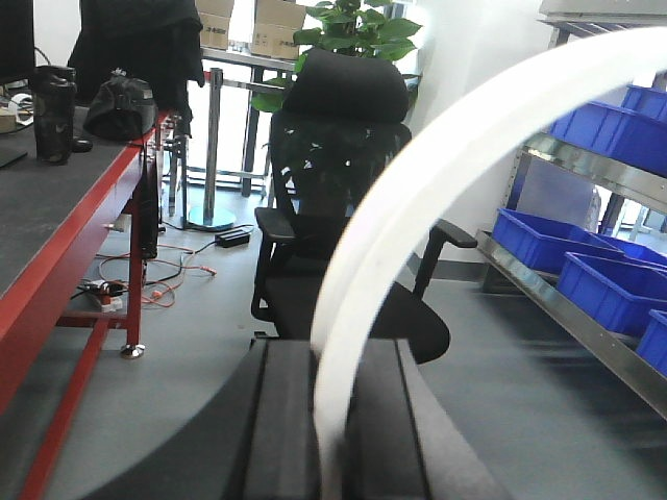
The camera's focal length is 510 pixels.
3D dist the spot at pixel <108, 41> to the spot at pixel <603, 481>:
2.27 m.
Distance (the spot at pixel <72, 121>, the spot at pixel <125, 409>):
1.01 m.
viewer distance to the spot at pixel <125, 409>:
1.64 m.
